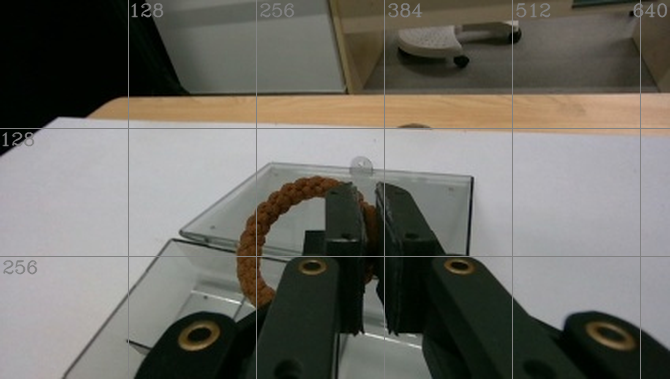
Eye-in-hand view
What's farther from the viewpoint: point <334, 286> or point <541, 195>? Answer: point <541, 195>
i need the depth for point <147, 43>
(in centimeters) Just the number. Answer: 134.8
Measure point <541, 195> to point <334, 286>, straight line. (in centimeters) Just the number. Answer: 23.6
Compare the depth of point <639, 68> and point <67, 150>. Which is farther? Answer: point <639, 68>
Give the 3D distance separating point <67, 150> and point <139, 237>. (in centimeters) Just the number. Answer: 25.9
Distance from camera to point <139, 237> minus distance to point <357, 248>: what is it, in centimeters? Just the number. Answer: 22.3
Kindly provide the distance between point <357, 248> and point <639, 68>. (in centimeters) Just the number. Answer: 180.8
